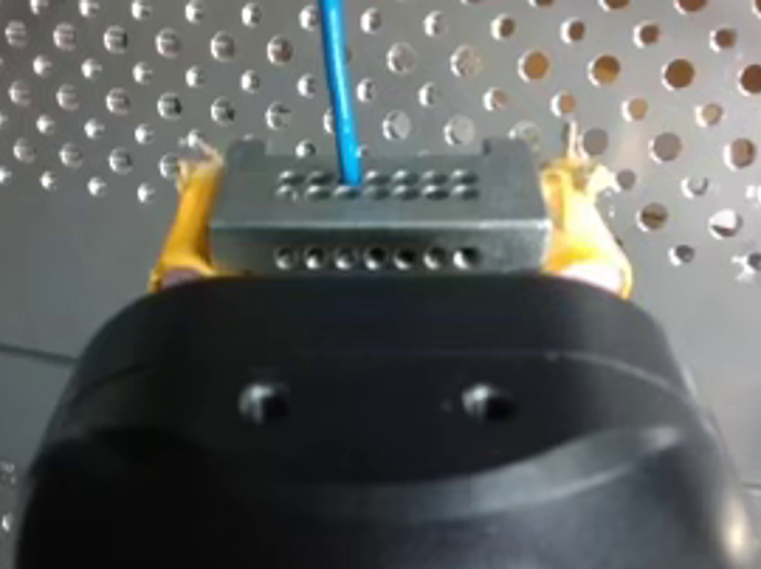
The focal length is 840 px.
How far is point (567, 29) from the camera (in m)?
0.244
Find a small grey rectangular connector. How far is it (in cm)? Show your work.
Pixel: (443, 215)
Edges: (215, 207), (545, 207)
Size in pixels = 545 - 215 = 330 px
Physical size ~ 4.7 cm
Distance = focal length * physical size / size in pixels = 840 * 4.7 / 330 = 12.0 cm
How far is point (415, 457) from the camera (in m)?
0.070
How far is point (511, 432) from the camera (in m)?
0.072
